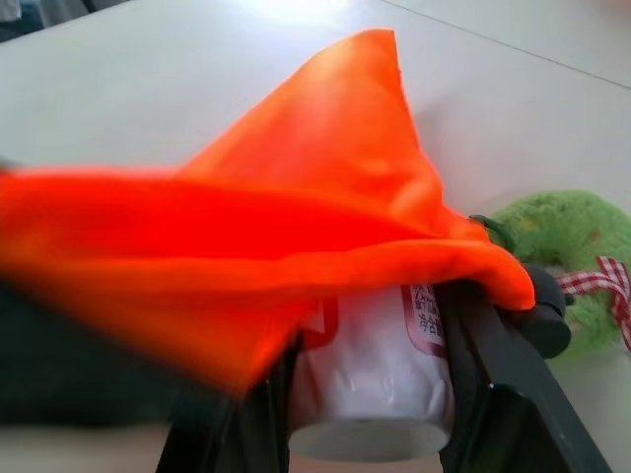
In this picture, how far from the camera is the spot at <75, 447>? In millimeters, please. 131 millimeters
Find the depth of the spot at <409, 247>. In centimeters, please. 6.7 centimeters
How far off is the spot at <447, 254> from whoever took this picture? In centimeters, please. 6.7 centimeters
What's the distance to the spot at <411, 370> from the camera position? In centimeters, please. 6.2 centimeters
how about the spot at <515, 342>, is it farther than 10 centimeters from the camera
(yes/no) no
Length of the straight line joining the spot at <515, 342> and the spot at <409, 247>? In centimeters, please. 2.2 centimeters
